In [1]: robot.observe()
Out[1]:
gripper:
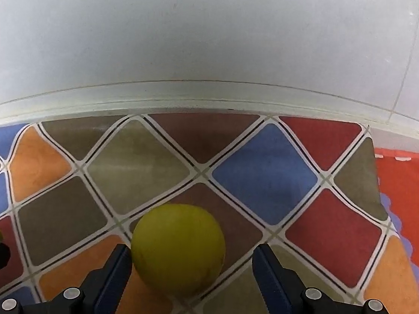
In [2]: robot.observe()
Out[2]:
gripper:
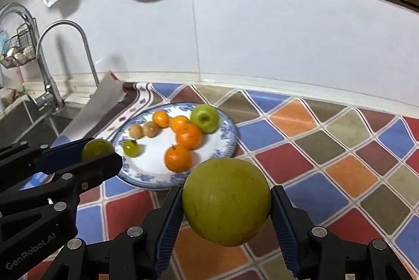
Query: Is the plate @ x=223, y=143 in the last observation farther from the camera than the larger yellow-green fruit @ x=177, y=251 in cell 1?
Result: yes
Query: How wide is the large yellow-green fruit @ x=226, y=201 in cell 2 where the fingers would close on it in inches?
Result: 1.9
